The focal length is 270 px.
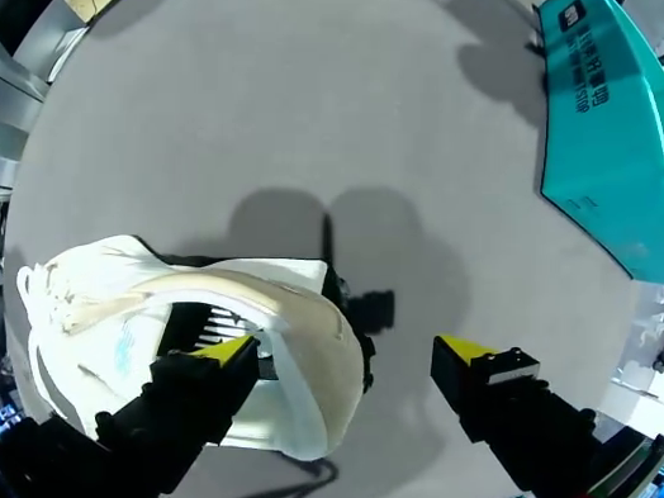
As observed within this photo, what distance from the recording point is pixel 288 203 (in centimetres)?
18.1

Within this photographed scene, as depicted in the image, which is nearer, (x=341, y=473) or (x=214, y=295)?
(x=214, y=295)

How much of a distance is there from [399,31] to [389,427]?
356 mm

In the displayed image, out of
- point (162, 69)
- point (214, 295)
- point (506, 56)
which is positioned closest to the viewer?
point (214, 295)

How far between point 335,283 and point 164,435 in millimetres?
146

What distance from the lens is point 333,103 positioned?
0.596ft

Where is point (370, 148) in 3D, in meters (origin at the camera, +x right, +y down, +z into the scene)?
(0.027, -0.072, 0.184)

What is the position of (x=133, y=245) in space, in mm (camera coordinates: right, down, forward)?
(-152, -2, 165)

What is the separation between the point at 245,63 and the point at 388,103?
123mm

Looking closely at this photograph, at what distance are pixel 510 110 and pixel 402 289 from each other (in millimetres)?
201

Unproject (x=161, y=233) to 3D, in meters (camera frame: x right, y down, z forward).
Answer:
(-0.130, -0.011, 0.175)

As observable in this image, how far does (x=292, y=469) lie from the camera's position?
18.4cm

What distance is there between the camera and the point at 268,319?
0.091m

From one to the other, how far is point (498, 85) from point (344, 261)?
22.9 cm

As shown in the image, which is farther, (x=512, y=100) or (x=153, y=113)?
(x=512, y=100)

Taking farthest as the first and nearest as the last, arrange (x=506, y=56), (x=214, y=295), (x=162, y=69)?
(x=506, y=56) > (x=162, y=69) > (x=214, y=295)

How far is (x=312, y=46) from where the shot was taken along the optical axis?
0.179 meters

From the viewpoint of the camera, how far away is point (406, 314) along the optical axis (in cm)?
18.8

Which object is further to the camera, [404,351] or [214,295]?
[404,351]

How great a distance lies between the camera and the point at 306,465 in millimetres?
185

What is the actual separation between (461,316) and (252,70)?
10.23 inches

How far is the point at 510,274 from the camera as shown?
0.635 ft

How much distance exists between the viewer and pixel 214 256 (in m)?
0.178
